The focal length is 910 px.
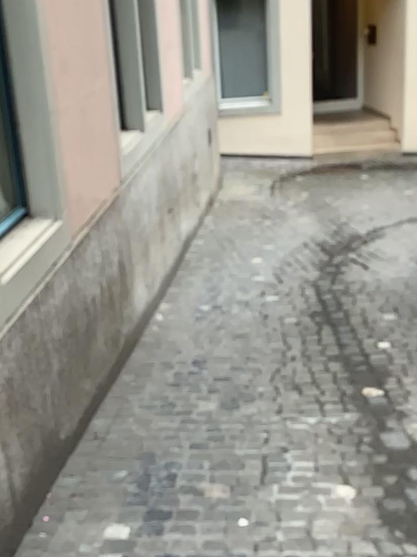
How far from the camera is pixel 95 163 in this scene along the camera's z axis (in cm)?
476

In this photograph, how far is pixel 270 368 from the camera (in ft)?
16.0

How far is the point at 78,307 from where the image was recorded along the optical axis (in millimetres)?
4175

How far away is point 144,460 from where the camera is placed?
385 centimetres

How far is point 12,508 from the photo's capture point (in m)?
3.19

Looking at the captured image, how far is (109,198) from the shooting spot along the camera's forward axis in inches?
192

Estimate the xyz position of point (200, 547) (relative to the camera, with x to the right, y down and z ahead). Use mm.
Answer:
(-27, 924, 3093)

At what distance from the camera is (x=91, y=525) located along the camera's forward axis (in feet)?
10.8

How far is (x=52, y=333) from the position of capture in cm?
371

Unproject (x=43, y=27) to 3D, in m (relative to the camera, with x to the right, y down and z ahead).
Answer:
(-0.71, -1.07, 3.97)

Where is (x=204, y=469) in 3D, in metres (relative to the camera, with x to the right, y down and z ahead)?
(-0.01, 0.79, 3.74)

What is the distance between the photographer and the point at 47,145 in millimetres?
4002
